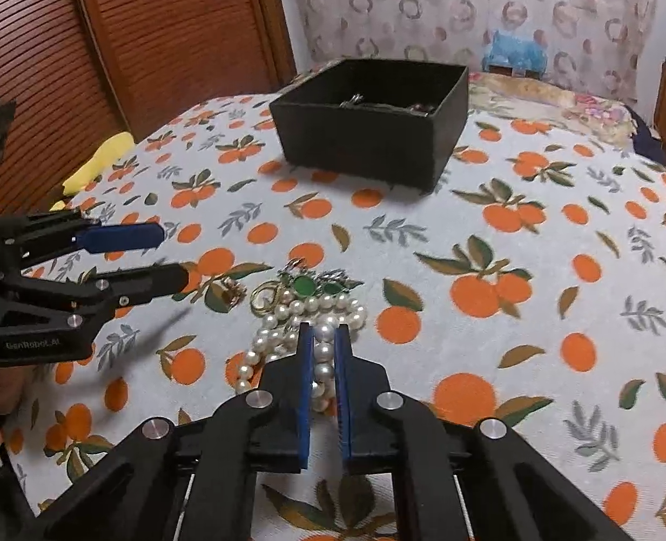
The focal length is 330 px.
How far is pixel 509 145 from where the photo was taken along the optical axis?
243 millimetres

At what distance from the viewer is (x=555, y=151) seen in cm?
23.0

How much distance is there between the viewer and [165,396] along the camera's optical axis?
0.483ft

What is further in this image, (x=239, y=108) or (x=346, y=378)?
(x=239, y=108)

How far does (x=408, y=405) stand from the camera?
79 mm

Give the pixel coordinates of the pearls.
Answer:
(320, 369)

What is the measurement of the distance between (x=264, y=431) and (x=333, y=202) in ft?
0.581

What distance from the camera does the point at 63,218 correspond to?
0.537 feet

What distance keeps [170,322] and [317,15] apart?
235.8cm

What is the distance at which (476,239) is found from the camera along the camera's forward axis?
183 millimetres

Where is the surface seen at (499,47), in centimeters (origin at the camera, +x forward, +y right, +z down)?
(142.6, 98.4, -127.2)

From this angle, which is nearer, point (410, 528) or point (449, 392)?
point (410, 528)

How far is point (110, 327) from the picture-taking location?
182 mm

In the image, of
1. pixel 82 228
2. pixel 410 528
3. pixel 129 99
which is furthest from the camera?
pixel 129 99

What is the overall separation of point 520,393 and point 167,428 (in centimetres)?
13.5

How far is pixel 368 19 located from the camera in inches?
65.53

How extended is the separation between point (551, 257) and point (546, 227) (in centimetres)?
2.6

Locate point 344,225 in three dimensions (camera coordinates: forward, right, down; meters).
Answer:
(0.209, 0.007, -0.028)
